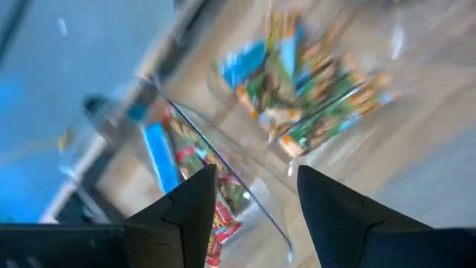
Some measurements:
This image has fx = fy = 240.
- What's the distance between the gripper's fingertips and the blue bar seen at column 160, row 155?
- 24.6cm
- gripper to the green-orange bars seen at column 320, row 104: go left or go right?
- right
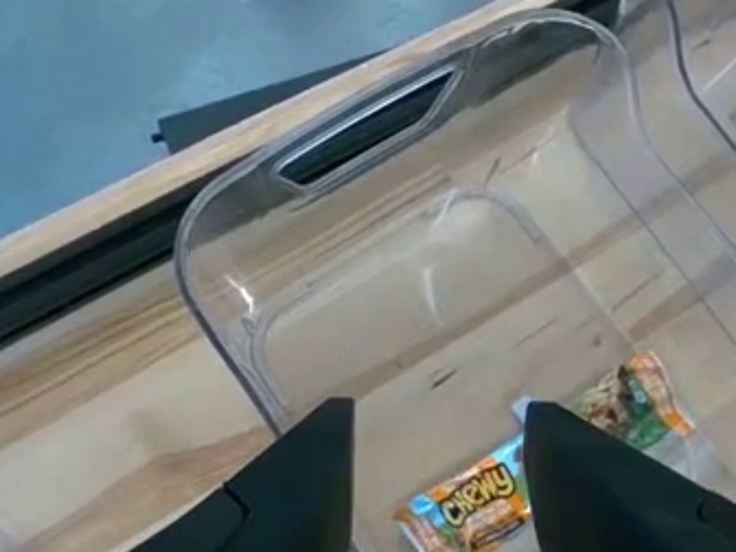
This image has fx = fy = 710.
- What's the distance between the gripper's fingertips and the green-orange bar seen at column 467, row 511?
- 17.4cm
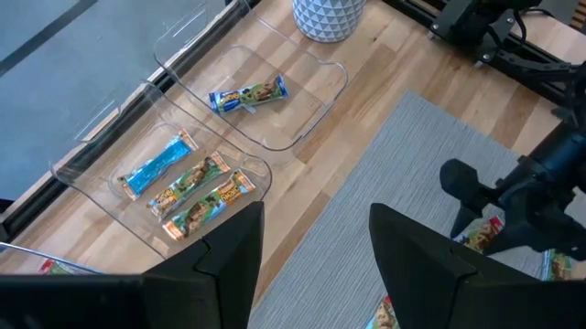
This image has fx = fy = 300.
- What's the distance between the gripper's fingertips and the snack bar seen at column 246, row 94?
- 42.9cm
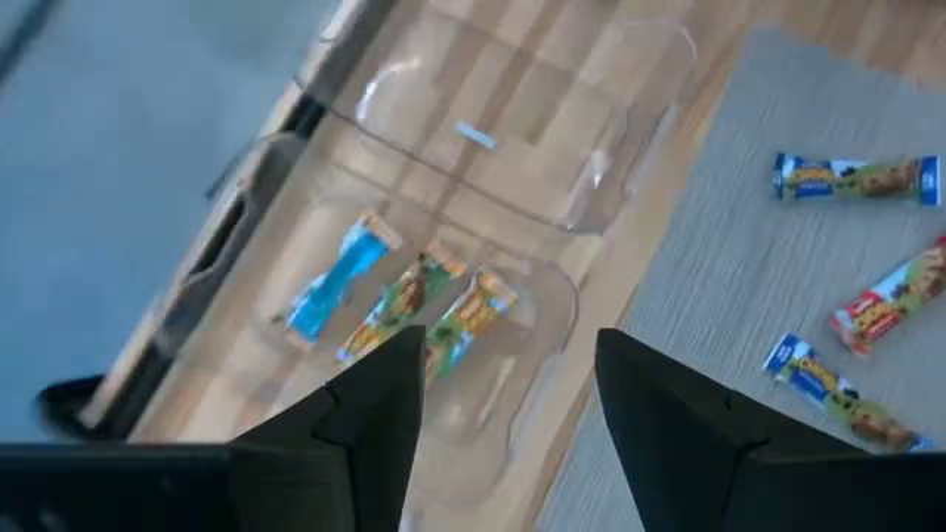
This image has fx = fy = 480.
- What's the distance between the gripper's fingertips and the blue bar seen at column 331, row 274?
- 31.4cm
